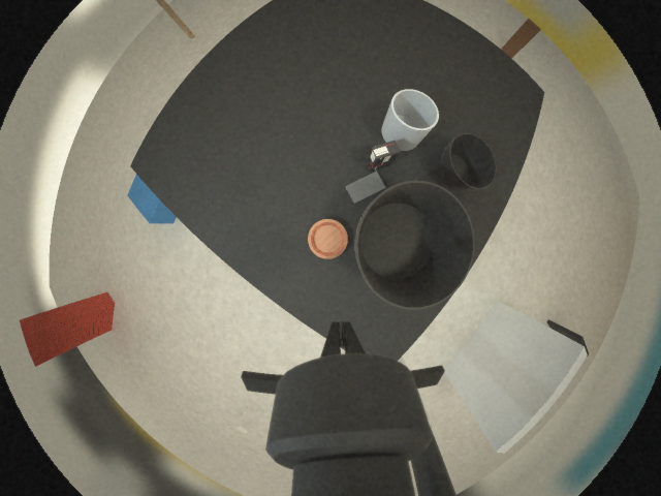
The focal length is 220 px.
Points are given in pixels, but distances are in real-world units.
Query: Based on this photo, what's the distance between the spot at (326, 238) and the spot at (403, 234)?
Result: 133 mm
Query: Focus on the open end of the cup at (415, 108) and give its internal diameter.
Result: 70 mm
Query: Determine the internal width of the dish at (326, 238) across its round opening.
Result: 58 mm
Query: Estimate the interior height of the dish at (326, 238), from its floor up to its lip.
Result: 9 mm
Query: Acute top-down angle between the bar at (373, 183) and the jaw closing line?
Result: 28°
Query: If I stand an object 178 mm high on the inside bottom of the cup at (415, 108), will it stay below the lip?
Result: no
